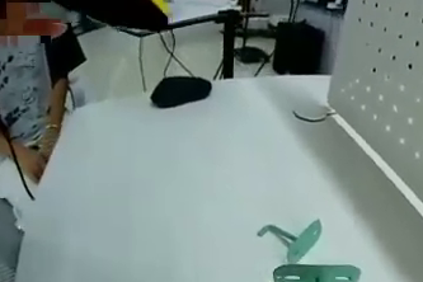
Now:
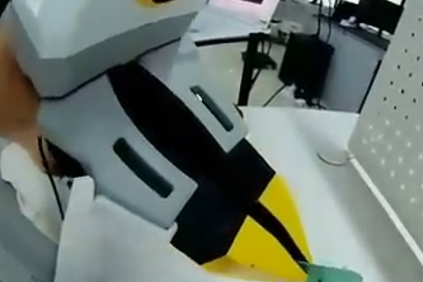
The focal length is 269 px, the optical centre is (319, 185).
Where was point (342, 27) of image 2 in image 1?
[329, 10]
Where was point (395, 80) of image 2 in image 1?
[363, 17]
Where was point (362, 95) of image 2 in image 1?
hidden
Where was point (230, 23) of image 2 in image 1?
[202, 7]
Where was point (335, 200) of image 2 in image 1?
[313, 154]
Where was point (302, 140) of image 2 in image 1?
[278, 102]
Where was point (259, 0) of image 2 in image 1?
out of view
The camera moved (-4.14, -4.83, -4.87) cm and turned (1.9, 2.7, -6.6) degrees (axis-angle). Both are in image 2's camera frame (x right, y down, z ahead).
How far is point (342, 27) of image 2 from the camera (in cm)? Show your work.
Match in image 1: (329, 10)
Lens distortion: too large to triangulate
Depth by eye ≈ 215.6 cm
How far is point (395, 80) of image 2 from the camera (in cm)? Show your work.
Match in image 1: (363, 17)
Lens distortion: too large to triangulate
Depth by eye ≈ 34.3 cm
